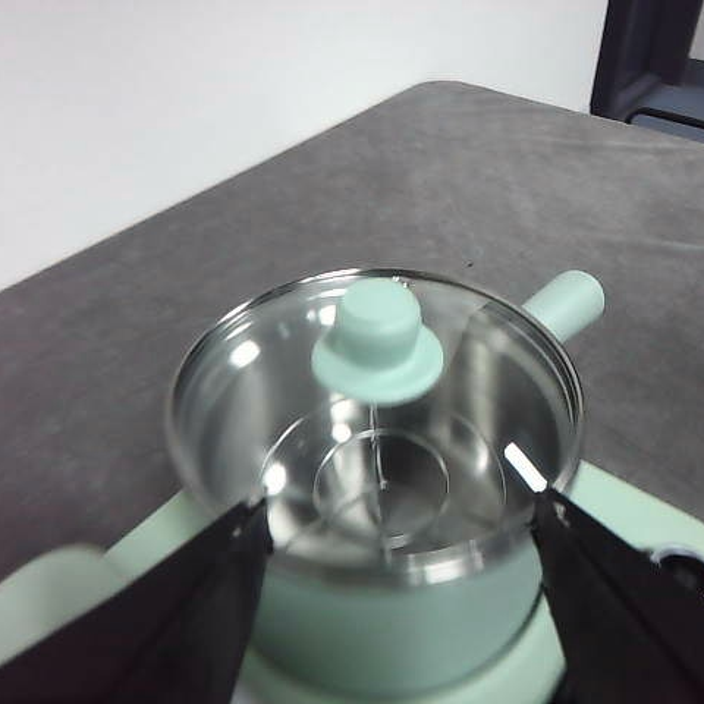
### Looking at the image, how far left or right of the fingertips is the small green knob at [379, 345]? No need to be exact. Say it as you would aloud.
Left: one centimetre

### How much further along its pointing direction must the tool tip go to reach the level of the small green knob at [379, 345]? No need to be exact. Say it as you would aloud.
Eleven centimetres

